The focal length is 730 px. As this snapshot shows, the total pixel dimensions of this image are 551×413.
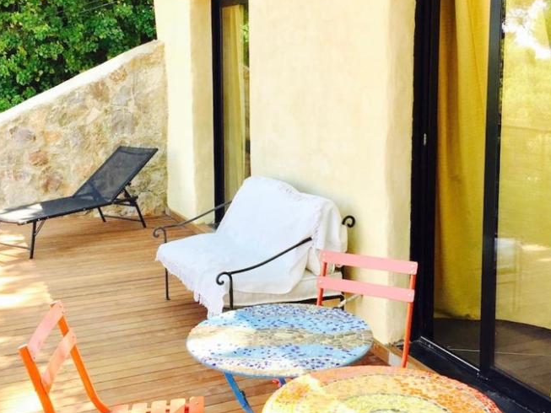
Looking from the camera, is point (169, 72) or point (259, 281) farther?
point (169, 72)

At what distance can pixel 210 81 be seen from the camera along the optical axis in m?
7.37

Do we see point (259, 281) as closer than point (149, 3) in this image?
Yes

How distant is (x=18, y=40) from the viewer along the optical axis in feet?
37.2

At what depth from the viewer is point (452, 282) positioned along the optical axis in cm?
416

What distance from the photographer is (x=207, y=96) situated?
736 centimetres

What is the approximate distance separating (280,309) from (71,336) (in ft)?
2.88

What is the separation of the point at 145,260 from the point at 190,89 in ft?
6.24

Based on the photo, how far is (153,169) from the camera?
26.7 feet

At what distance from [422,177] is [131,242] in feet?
11.9

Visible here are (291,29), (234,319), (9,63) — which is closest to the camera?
(234,319)

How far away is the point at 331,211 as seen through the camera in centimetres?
445

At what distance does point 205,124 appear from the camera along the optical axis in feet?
24.2

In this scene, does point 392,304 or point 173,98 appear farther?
point 173,98

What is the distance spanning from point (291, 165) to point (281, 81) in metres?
0.64

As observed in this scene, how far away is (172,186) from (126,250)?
1543 mm

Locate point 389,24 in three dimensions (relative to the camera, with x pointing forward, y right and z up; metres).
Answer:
(3.93, 0.62, 0.99)

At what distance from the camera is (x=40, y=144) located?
7624 mm

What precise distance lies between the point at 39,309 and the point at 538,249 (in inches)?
136

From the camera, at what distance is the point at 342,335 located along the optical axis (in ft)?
9.24

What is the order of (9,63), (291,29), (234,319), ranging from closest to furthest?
(234,319) → (291,29) → (9,63)

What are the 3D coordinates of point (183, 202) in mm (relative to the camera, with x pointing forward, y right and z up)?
(7783, -975, 43)

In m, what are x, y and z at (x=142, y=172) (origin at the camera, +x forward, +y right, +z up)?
(8.09, -1.47, 0.38)
